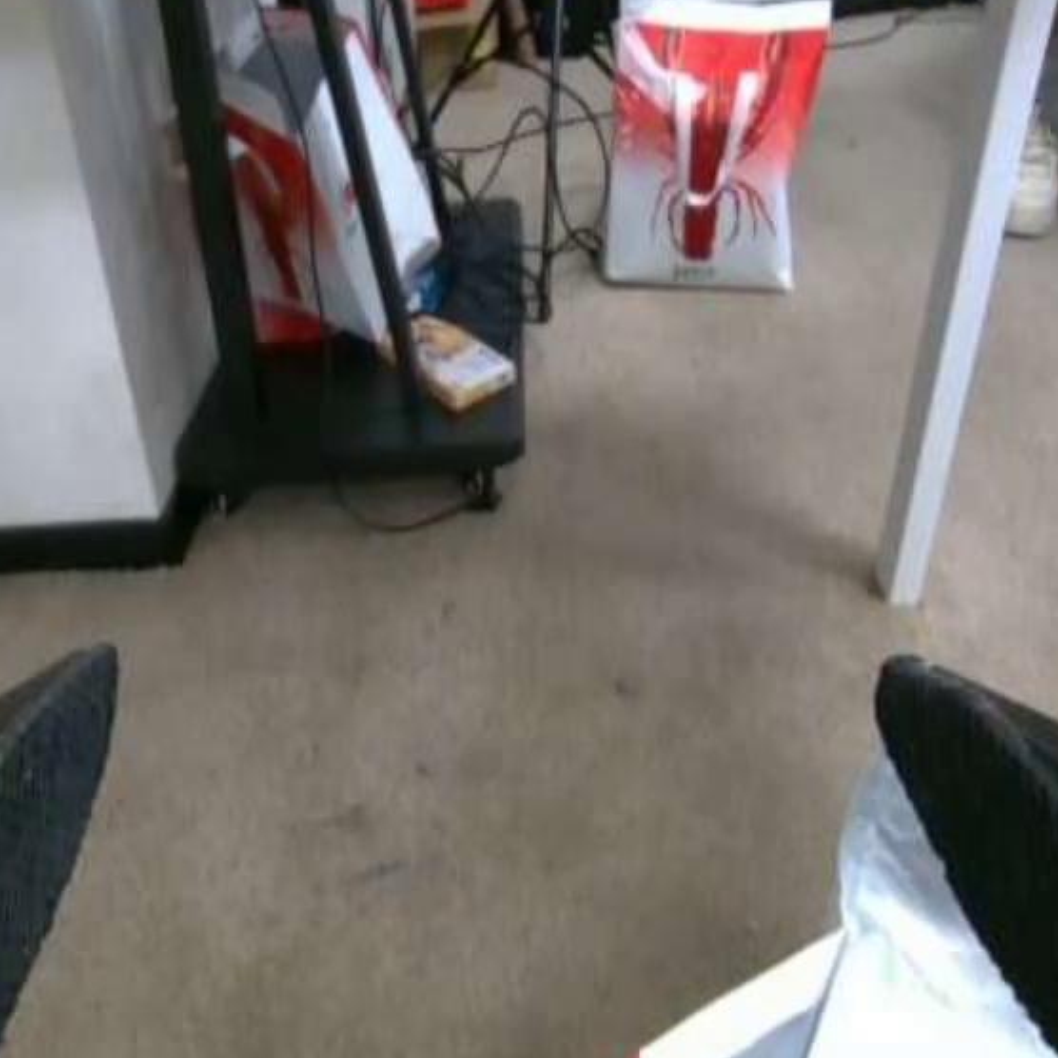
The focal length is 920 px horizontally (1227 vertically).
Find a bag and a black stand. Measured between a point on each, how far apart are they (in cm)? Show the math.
Bag: pixel (712, 77), depth ≈ 129.8 cm
Black stand: pixel (288, 415), depth ≈ 112.8 cm
Offset across the image ≈ 69.8 cm
Depth offset = 129.8 - 112.8 = 17.0 cm
Distance = sqrt(offset across the image^2 + depth offset^2) = sqrt(69.8^2 + 17.0^2) = 71.8 cm
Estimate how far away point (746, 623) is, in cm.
91.4
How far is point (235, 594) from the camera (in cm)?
102.9
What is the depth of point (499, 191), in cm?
179.1
